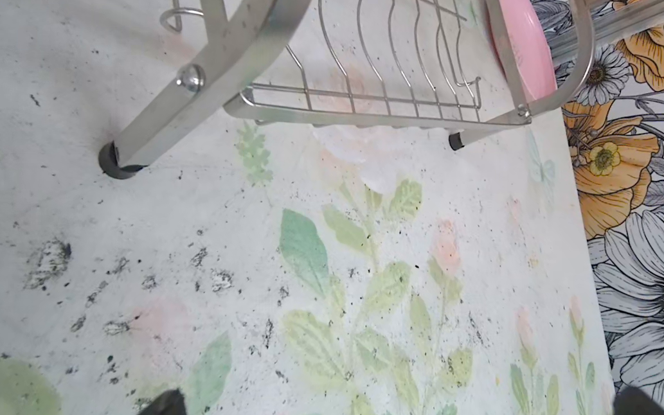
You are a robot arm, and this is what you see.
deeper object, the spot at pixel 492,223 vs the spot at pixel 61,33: spot at pixel 492,223
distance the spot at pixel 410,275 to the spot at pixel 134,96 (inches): 8.5
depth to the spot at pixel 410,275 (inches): 13.2
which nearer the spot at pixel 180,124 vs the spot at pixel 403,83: spot at pixel 180,124
